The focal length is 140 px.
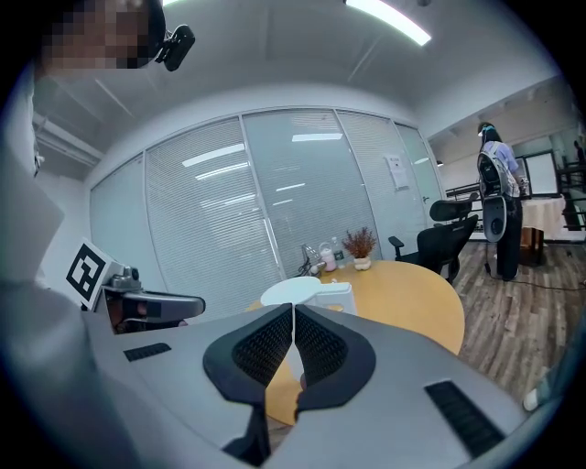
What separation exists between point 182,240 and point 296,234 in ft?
3.178

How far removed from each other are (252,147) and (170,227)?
100.9 cm

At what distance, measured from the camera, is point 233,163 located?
3.515ft

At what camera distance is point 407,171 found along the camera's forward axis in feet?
4.961

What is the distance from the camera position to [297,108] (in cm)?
119.6

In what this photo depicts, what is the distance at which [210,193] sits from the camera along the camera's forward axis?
3.381 ft

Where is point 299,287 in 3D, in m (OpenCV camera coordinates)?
(0.013, 0.112, 0.282)

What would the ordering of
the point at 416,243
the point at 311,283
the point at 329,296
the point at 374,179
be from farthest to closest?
the point at 416,243 > the point at 374,179 > the point at 311,283 > the point at 329,296

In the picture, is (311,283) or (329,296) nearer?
(329,296)

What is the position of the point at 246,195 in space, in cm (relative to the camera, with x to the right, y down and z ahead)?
(-39.2, -32.5, 109.3)

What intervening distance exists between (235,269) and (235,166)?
88.1 cm

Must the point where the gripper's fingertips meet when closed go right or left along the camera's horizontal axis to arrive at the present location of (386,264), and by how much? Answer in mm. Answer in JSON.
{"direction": "right", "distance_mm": 582}

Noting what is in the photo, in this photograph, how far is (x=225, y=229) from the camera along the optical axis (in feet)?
3.453

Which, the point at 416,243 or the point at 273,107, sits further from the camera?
the point at 416,243

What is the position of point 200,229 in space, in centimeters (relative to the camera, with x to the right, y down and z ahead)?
(-76.2, -4.2, 100.9)

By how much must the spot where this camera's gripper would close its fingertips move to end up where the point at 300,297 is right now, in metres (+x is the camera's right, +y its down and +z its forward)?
(0.019, 0.059, 0.128)

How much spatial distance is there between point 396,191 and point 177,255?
2410 mm

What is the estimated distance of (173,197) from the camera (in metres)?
0.958

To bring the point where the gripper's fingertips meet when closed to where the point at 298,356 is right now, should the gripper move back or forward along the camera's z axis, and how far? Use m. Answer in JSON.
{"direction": "forward", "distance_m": 0.112}

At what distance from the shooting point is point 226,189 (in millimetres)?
1059

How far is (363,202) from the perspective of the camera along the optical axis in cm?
131.5

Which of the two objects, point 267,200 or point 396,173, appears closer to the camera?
point 267,200

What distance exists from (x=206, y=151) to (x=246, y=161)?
40.4 centimetres

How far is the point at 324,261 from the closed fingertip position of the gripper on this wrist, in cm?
85.6

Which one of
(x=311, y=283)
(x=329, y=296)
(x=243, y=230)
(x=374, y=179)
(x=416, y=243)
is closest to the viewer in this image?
(x=329, y=296)

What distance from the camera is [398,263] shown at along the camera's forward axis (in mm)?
705

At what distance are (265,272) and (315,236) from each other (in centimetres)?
52.6
